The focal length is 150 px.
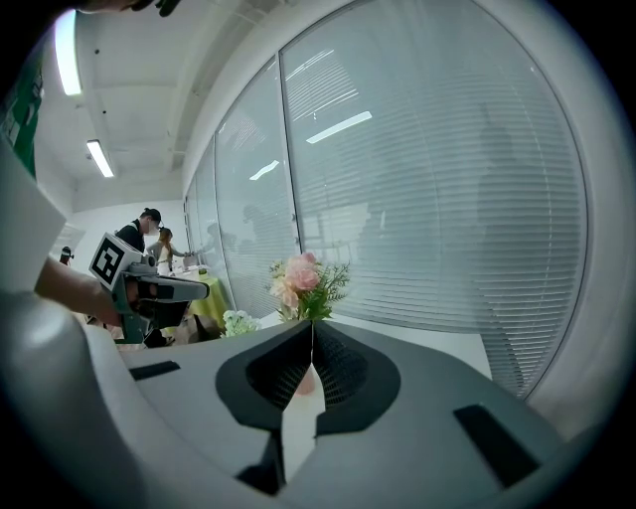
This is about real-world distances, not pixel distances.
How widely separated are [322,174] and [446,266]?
0.54 m

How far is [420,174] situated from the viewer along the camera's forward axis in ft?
1.18

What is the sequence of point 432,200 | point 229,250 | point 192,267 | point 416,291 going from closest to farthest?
point 432,200 → point 416,291 → point 229,250 → point 192,267

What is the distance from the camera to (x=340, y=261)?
1.922 ft

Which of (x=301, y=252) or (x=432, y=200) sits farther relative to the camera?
(x=301, y=252)

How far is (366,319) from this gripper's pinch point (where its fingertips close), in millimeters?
519

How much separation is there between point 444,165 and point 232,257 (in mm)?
1514

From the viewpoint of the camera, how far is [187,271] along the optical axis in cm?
128.8

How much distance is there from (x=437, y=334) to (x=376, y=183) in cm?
52.7

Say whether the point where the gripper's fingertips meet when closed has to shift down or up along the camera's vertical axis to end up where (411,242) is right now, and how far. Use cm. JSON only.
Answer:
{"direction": "up", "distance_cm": 7.8}

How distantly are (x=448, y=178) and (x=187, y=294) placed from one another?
64.0cm

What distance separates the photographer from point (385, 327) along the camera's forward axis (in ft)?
1.53

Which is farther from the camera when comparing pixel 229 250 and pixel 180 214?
pixel 180 214

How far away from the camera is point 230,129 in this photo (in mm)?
1004

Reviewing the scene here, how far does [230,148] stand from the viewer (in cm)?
102.9

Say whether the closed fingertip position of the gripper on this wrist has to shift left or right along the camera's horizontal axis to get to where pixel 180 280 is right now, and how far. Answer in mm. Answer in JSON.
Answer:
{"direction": "left", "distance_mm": 201}

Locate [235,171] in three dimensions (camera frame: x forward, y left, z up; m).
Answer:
(1.002, 0.627, 0.611)

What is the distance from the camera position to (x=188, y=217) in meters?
2.85

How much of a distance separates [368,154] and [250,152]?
78.2 centimetres

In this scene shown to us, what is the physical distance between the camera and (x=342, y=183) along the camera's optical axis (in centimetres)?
52.1

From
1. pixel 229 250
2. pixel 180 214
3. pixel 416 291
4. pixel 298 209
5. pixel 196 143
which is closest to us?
pixel 416 291

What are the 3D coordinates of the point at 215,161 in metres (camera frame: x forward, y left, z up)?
(1.276, 1.069, 0.941)

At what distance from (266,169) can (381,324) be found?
3.020 ft

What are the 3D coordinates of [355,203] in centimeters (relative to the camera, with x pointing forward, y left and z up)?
(50.7, -13.8, 16.6)

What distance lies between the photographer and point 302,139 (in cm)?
58.5

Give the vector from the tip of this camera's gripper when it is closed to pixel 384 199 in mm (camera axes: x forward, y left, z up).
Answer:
(337, -225, 216)

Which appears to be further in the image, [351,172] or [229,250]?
[229,250]
